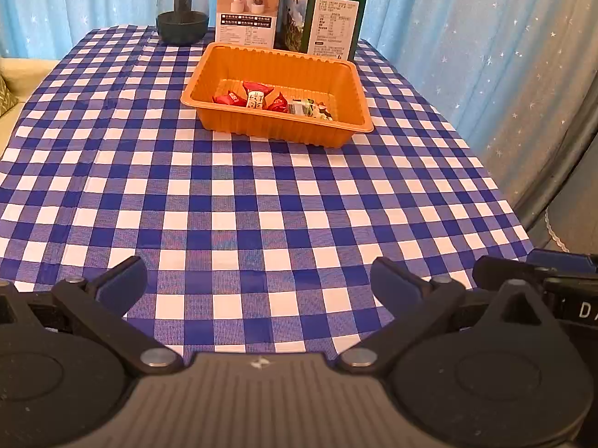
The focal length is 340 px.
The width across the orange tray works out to 272 mm.
